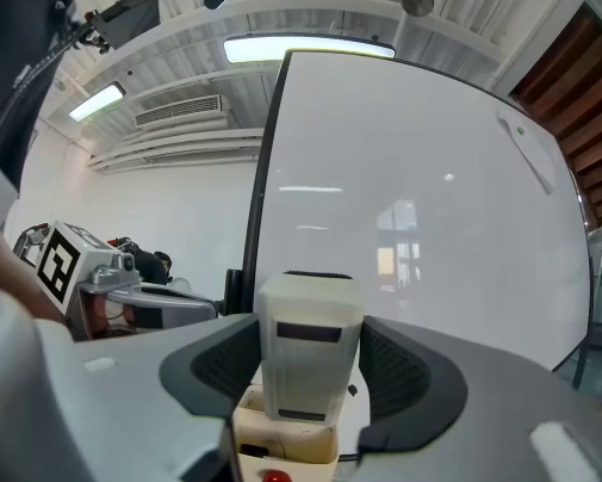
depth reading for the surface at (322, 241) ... 25.8 cm
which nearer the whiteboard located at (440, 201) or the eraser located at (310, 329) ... the eraser
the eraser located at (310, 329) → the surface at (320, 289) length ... 2.1 cm
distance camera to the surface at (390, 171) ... 27.2 cm
